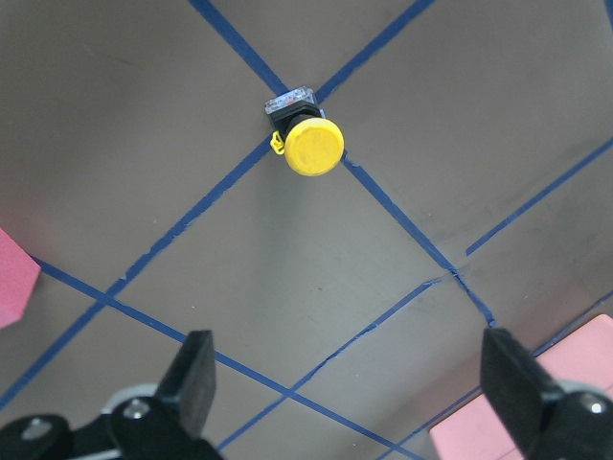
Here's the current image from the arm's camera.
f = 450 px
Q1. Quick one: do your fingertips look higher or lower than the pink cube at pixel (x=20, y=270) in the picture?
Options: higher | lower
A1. lower

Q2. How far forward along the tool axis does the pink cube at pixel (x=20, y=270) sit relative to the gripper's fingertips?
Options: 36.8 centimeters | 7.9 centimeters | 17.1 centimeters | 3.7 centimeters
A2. 17.1 centimeters

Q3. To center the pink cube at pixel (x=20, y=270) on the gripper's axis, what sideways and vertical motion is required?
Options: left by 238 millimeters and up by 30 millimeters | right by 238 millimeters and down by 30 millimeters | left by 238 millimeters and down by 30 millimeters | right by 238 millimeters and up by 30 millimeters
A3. left by 238 millimeters and down by 30 millimeters

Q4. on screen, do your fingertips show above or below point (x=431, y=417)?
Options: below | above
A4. above

